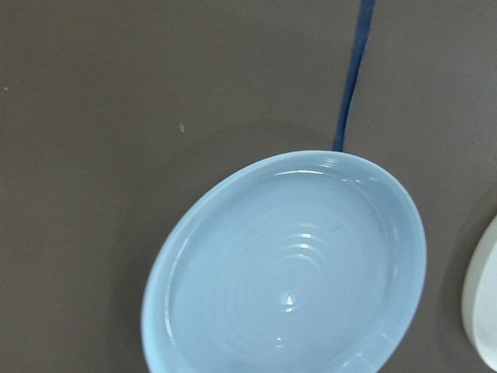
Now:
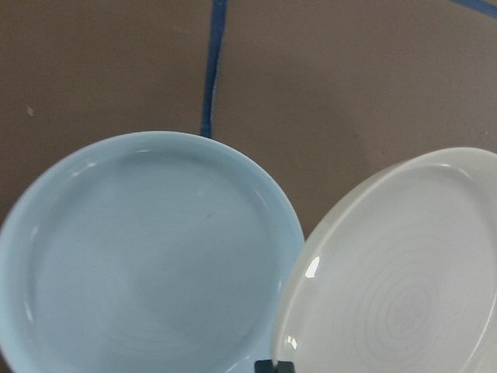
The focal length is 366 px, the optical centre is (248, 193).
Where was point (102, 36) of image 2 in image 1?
[253, 47]
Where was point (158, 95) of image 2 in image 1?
[300, 108]
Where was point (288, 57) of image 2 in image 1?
[423, 65]
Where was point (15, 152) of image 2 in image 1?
[167, 169]
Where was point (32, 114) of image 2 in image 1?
[183, 131]
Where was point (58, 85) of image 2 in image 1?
[209, 100]
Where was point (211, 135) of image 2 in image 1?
[343, 146]
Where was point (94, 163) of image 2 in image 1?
[248, 183]
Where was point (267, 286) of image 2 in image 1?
[383, 293]
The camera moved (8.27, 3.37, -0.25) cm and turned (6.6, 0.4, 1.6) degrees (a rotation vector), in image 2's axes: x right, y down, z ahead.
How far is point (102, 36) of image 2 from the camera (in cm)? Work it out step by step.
Match in image 1: (253, 47)
Lens distortion: small
With the camera's turn undone = (253, 47) rotated by (-6.6, -0.4, -1.6) degrees = (247, 94)
Parallax in x = 247 − 102 = 145 px
Pixels from centre = 247 − 248 = -1 px
Depth = (focal length × move right − pixels from centre × move ahead) ÷ parallax = (366 × 8.27 − (-1) × (-0.25)) ÷ 145 = (3026.82 − 0.25) ÷ 145 = 3026.57 ÷ 145 = 20.9 cm
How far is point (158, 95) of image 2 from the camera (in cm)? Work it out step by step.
Match in image 1: (300, 108)
Lens distortion: small
With the camera's turn undone = (300, 108) rotated by (-6.6, -0.4, -1.6) degrees = (295, 150)
Parallax in x = 295 − 158 = 137 px
Pixels from centre = 295 − 248 = 47 px
Depth = (focal length × move right − pixels from centre × move ahead) ÷ parallax = (366 × 8.27 − 47 × (-0.25)) ÷ 137 = (3026.82 − (-11.75)) ÷ 137 = 3038.57 ÷ 137 = 22.2 cm
